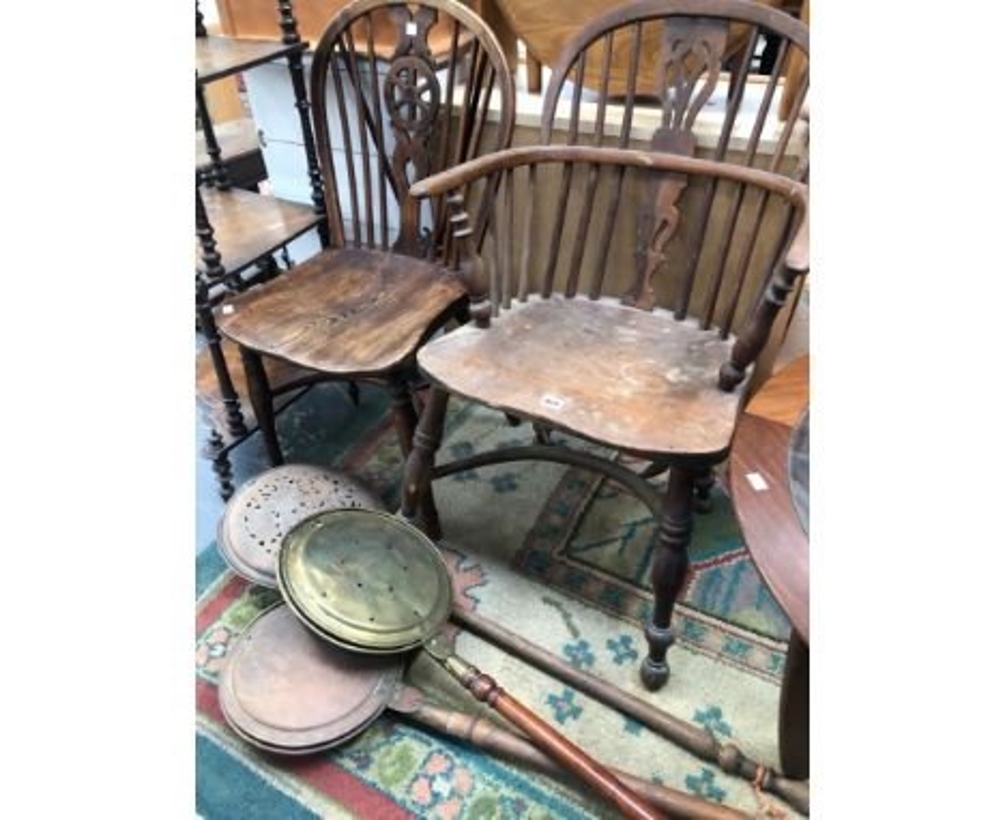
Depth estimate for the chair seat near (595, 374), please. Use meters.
About 1.403 meters
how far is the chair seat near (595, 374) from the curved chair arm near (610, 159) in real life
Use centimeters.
About 36.6 centimeters
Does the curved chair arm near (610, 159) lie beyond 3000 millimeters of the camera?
No
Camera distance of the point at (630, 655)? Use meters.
About 1.537 meters
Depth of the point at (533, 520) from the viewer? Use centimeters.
About 180.0 centimeters
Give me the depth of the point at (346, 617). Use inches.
About 55.8 inches
